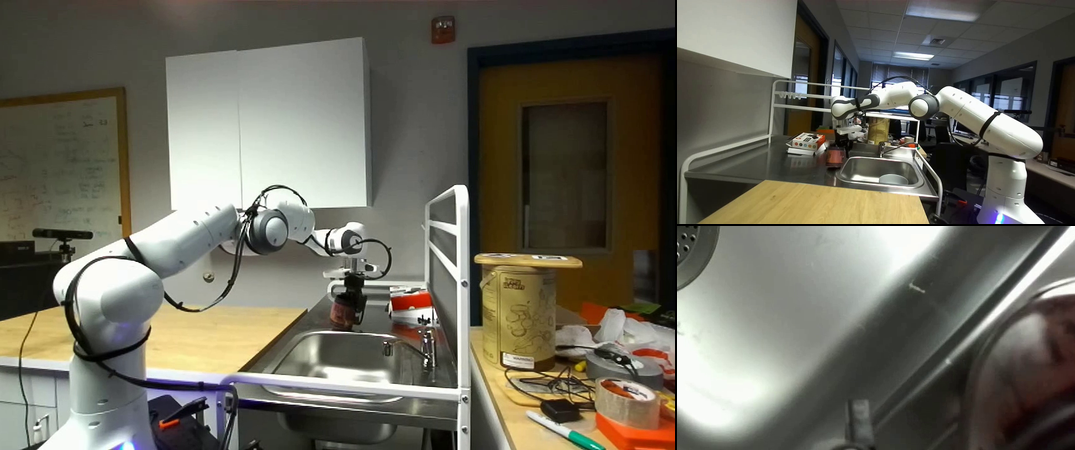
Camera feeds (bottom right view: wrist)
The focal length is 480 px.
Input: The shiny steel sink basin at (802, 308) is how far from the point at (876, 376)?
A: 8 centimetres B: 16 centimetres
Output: A
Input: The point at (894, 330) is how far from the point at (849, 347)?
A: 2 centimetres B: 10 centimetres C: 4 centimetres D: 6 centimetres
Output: C
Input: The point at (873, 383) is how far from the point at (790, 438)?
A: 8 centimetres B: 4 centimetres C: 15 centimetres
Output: A
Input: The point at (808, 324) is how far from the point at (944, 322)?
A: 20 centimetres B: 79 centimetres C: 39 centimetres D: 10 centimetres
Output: D
